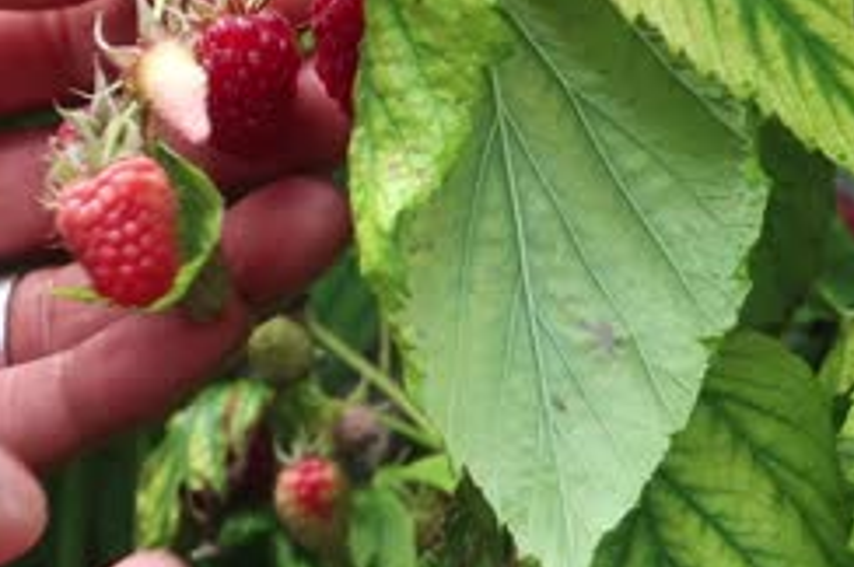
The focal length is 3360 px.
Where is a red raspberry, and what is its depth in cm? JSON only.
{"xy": [124, 229], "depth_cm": 43.7}
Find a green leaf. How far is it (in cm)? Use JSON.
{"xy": [579, 264], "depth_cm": 39.1}
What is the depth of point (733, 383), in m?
0.411
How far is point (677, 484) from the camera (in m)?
0.411
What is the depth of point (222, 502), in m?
0.590
